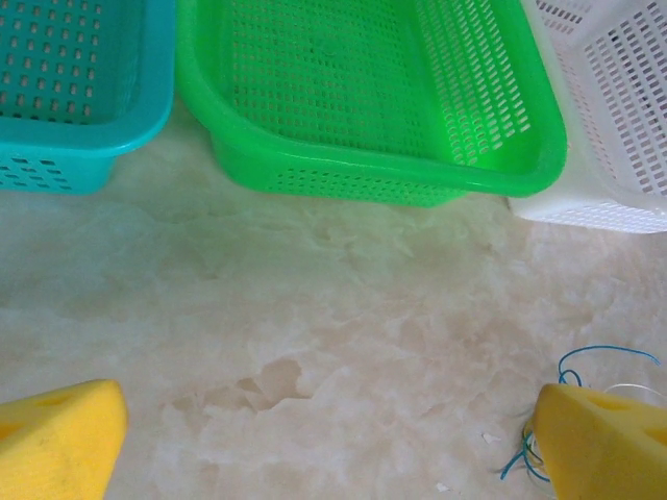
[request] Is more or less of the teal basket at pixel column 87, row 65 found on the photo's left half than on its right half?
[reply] more
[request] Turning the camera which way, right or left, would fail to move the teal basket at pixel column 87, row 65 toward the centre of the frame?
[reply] right
